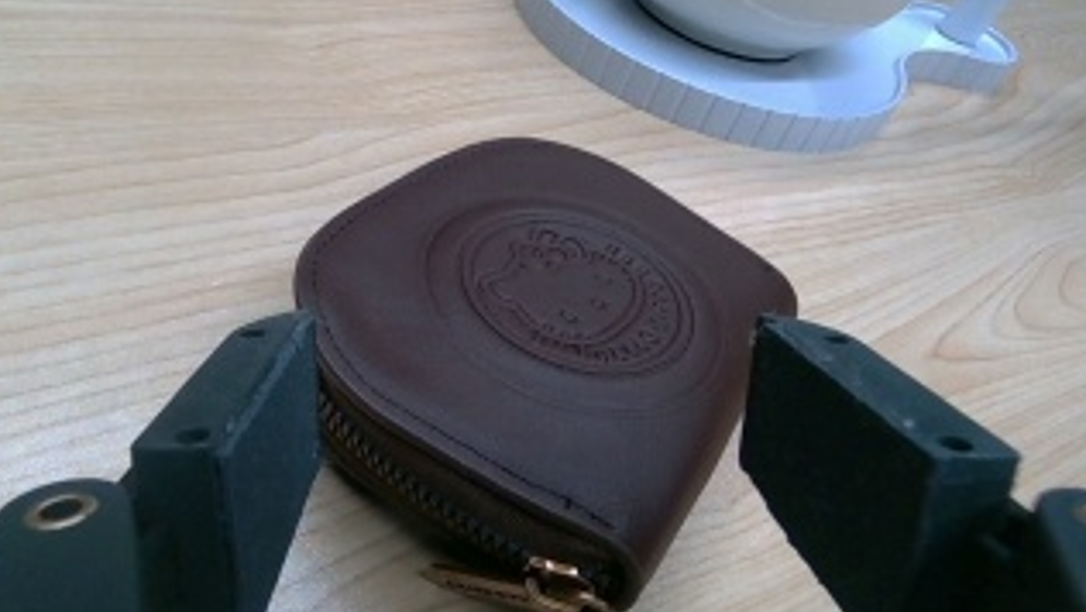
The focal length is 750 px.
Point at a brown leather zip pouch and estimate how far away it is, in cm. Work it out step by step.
Pixel: (534, 300)
Edges: (308, 248), (705, 475)
Apparent size = sqrt((705 - 308)**2 + (475 - 248)**2) = 457 px
True size ~ 8.3 cm
Distance from the camera = focal length * true size / apparent size = 750 * 8.3 / 457 = 13.6 cm
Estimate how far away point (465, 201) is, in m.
0.162
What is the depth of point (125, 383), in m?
0.149
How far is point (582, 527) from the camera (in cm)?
11.4
